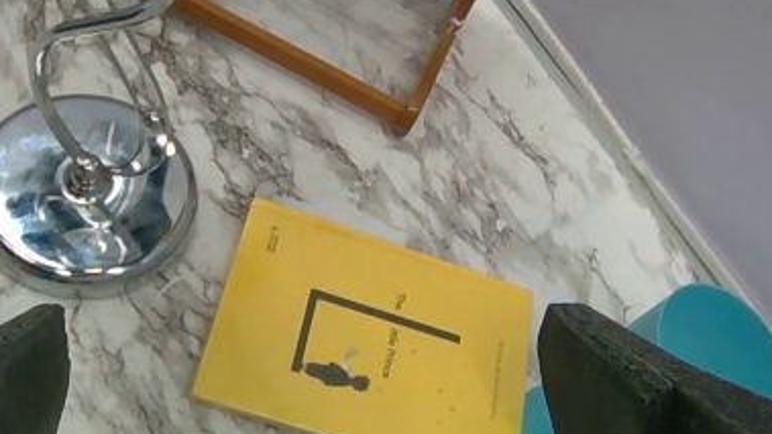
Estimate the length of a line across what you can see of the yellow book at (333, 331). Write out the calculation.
Real size ≈ 21.6 cm
Opposite edges: (223, 297), (527, 392)
Apparent size = √((527 − 223)² + (392 − 297)²) = 318 px
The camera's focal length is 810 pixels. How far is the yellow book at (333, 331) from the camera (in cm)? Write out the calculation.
Depth = focal length × real size / apparent size = 810 × 21.6 / 318 = 55.0 cm
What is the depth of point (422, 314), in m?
0.552
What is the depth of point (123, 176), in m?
0.527
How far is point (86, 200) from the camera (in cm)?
51.4
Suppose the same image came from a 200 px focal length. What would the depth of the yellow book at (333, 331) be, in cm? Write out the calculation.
Depth = focal length × real size / apparent size = 200 × 21.6 / 318 = 13.6 cm
